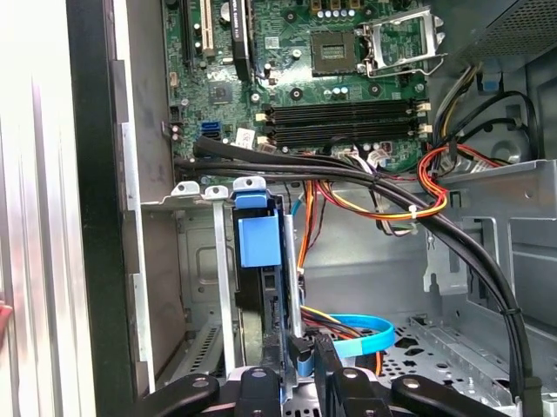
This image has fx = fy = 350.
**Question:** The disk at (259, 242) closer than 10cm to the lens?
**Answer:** no

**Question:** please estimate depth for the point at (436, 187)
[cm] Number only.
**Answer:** 28.5

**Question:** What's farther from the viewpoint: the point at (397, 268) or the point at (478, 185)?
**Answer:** point at (397, 268)

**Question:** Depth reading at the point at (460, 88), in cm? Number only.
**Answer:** 31.7

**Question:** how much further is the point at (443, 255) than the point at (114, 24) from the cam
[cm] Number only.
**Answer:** 11.5

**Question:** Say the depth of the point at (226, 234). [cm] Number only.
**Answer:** 19.3

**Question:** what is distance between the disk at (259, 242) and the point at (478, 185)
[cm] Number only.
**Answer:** 18.7

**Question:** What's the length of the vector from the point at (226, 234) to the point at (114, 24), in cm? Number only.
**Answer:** 12.3

